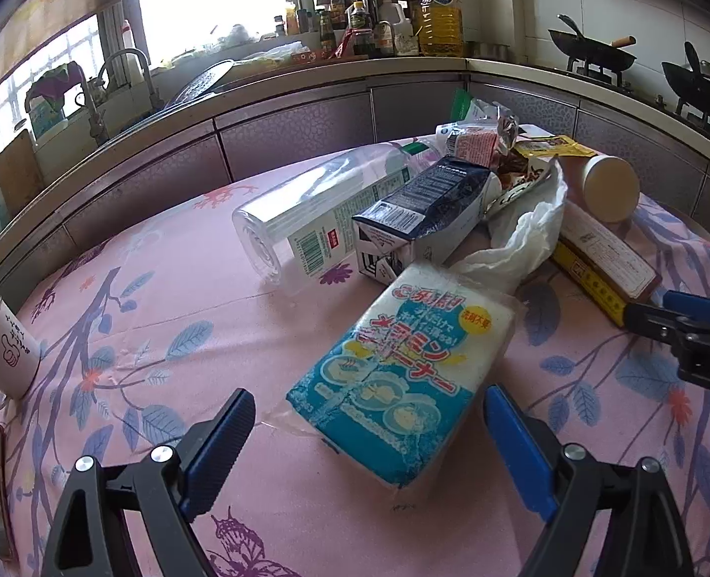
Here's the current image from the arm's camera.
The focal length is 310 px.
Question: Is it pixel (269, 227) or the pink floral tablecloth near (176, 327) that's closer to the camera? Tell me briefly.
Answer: Going with pixel (269, 227).

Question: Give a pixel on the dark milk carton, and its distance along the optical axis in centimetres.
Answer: (425, 213), 16.6 cm

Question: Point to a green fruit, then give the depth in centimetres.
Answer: This photo doesn't show any green fruit.

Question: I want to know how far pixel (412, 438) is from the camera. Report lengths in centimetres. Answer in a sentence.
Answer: Its depth is about 9.9 cm.

